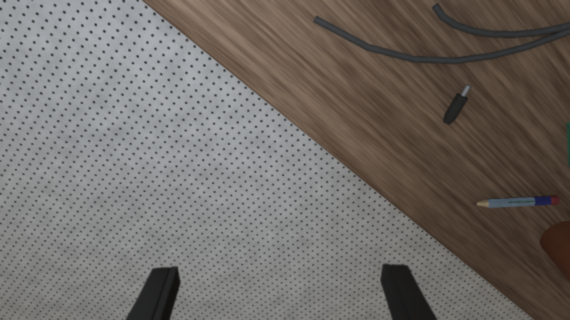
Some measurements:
So how far away from us is the pencil at 519,202 in this picture? Use a full sentence. Answer: From the viewpoint of this photo, the pencil at 519,202 is 405 mm away.
Does the camera see pixel 498,245 at a greater distance than the plug at 456,105? Reply YES or NO. Answer: YES
Estimate the camera's range to pixel 506,73. Use a full sentence. Answer: The distance between the lens and pixel 506,73 is 344 mm.
Which one is closer up, pixel 520,89 or pixel 446,229? Use a full sentence. Answer: Between pixel 446,229 and pixel 520,89, the nearer to the camera turns out to be pixel 520,89.
Checking: how far is pixel 240,112 from my camera right now? Use a full sentence. Answer: The camera sees pixel 240,112 at a depth of 1062 mm.
Would pixel 23,230 be more than 2000 mm from the camera in this shot? Reply YES or NO. Answer: NO
How far from the camera would you say pixel 249,120 is? Use a full sentence. Answer: Pixel 249,120 sits 1075 mm from the camera.
